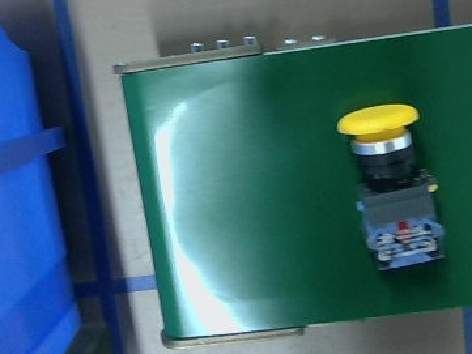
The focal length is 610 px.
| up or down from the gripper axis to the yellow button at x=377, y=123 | Up. |
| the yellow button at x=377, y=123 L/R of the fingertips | Right. |
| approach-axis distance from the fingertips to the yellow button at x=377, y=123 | 5.8 inches. |
